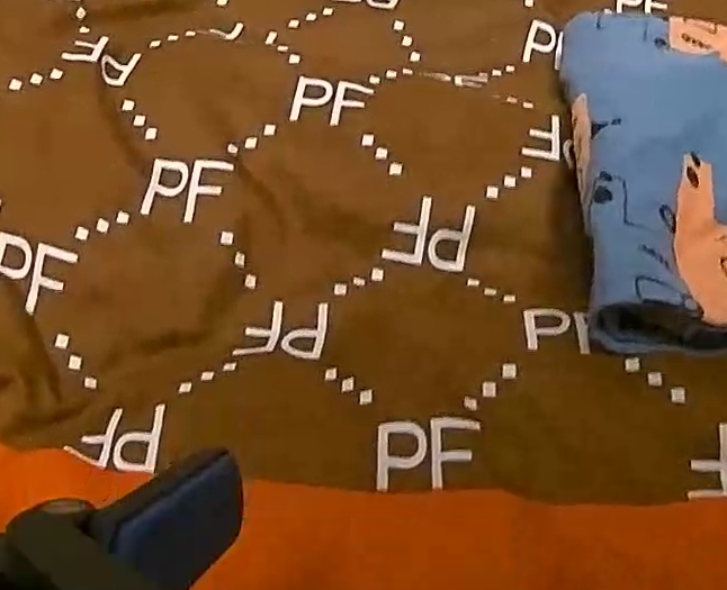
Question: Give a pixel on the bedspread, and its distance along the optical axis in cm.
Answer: (187, 106), 33.0 cm

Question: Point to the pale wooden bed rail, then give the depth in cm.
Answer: Can't see any pale wooden bed rail.

